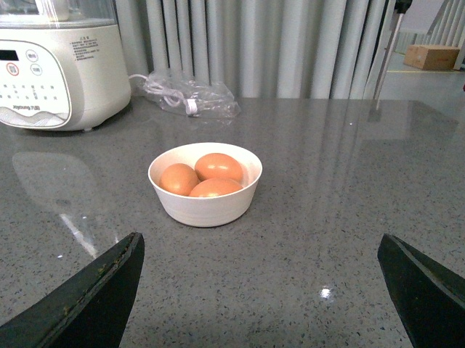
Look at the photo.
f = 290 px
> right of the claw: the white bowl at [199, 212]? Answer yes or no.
No.
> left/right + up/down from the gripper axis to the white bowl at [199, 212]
Move the gripper 4.0cm to the left and 9.3cm down.
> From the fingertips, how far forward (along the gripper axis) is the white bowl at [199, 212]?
About 14.1cm.
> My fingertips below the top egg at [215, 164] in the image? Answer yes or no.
Yes.
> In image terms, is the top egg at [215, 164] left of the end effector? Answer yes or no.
Yes.
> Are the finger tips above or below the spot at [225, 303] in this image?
The finger tips appear above the spot at [225, 303] in the image.
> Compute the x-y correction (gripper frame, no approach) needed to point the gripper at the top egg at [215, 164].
To line the gripper up with the top egg at [215, 164] in its own frame, it should move 2.8cm to the left and 8.0cm down.
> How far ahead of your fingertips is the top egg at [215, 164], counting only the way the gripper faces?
That'd be 21.1cm.
